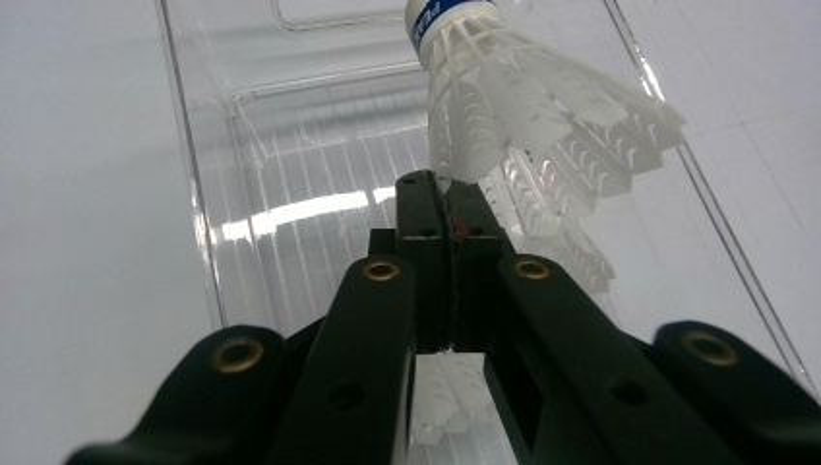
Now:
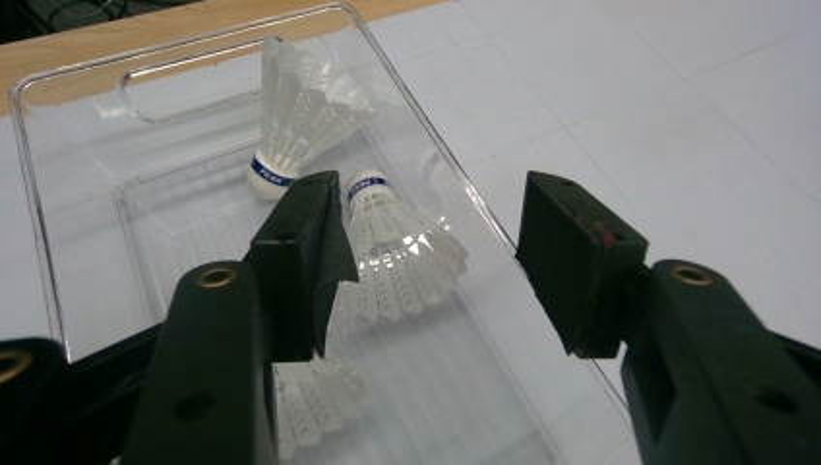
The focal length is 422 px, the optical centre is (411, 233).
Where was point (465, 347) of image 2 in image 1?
hidden
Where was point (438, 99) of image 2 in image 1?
[602, 60]
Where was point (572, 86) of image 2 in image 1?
[758, 72]
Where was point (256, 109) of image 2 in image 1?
[392, 30]
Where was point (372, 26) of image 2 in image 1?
out of view
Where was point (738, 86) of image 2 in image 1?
out of view
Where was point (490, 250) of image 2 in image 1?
[642, 257]
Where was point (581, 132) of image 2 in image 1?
[761, 133]
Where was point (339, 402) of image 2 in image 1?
[464, 401]
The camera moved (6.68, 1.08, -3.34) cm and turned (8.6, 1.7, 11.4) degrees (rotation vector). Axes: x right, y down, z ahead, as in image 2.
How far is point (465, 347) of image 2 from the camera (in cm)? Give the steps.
In image 1: hidden, so can't triangulate
Estimated depth ≈ 21.7 cm
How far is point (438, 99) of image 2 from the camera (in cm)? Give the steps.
In image 1: (602, 60)
Lens distortion: small
Without the rotation = (602, 60) rotated by (-8.6, -1.7, -11.4) degrees = (548, 101)
Shift in x = 548 - 438 = 110 px
Pixels from centre = 548 - 411 = 137 px
Depth = (focal length · move right - pixels from centre · move ahead) / shift = (422 · 6.68 - 137 · (-3.34)) / 110 = (2818.96 - (-457.58)) / 110 = 3276.54 / 110 = 29.8 cm
